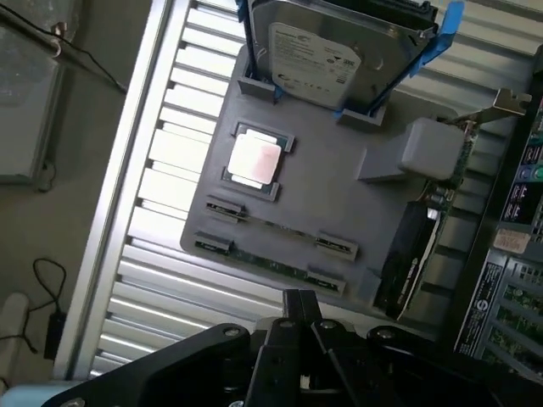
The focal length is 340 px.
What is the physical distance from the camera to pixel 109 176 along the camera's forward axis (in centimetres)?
32.9

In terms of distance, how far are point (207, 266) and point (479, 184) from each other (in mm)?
279

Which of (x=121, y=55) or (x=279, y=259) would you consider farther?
(x=121, y=55)

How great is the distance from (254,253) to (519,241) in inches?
8.97

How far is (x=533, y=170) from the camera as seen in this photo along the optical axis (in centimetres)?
28.2

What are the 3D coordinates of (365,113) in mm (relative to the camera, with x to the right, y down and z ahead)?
(83, -83, 292)

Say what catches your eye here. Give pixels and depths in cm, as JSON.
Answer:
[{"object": "ram", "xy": [271, 264], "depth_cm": 32.3}]

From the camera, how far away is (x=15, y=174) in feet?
3.429

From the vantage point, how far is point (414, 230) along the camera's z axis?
256mm

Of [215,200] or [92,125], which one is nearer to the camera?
[215,200]

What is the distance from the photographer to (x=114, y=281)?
33.6 centimetres

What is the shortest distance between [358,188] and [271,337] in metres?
0.238

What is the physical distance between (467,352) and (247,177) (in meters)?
0.264

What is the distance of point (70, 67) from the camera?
1.815 ft

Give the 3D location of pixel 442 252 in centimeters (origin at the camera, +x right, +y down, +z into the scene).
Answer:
(16.9, 4.4, 32.7)

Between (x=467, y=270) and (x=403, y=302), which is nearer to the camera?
(x=403, y=302)

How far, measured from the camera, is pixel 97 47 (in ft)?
3.859

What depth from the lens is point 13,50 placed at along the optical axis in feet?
3.378
